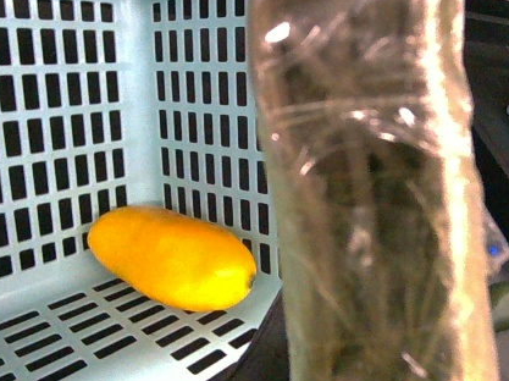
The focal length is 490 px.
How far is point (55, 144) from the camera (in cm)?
30.7
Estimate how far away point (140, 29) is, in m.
0.328
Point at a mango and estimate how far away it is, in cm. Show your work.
Pixel: (171, 258)
Opposite edges: (156, 301), (185, 215)
Span in the image = √((185 − 156)² + (301 − 215)²) = 91 px
Actual span ≈ 5.3 cm
Depth = focal length × actual span / span in the image = 490 × 5.3 / 91 = 28.5 cm
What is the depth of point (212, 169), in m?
0.311
